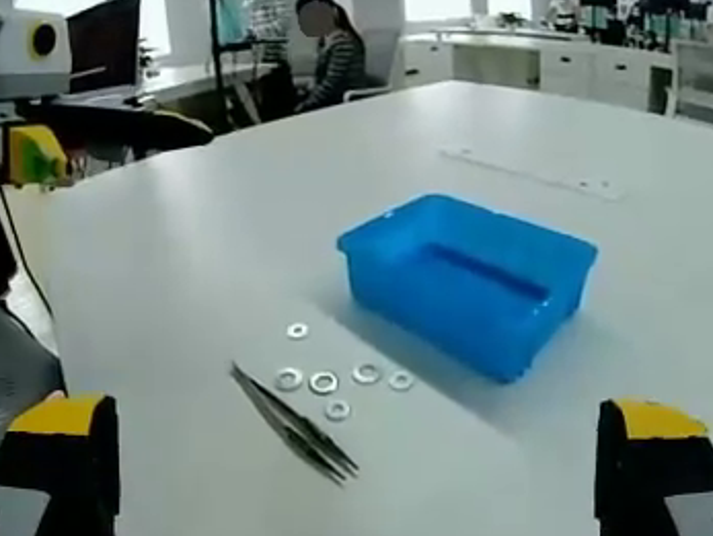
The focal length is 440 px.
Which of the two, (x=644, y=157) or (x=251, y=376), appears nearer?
(x=251, y=376)

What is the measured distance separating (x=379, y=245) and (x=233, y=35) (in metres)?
1.939

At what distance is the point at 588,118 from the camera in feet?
2.662

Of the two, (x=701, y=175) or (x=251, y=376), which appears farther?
(x=701, y=175)

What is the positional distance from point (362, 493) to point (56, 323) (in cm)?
31.9

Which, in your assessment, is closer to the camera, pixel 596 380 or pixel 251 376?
pixel 596 380

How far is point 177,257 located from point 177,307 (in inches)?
3.63

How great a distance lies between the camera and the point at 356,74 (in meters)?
2.261

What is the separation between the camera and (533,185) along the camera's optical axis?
20.40 inches

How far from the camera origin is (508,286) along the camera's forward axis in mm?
345

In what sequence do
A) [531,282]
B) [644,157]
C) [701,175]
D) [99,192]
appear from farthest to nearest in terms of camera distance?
[99,192] > [644,157] > [701,175] > [531,282]

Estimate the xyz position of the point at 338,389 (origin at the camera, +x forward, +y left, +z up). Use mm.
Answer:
(274, 12, -79)

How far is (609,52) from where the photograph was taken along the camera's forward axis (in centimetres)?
206.8

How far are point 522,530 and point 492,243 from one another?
0.800 feet

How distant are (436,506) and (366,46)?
2.531m

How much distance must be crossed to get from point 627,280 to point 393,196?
29.4cm

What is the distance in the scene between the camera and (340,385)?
0.278 meters

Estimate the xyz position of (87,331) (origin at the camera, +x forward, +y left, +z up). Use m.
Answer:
(0.330, 0.237, -0.064)

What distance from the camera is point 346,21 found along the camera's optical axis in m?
2.130

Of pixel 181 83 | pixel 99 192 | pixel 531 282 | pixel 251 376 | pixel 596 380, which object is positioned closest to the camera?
pixel 596 380

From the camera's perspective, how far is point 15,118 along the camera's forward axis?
19.5cm

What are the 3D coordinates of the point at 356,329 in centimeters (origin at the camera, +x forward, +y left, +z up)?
(32.4, 0.0, -4.6)

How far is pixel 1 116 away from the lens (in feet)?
0.624
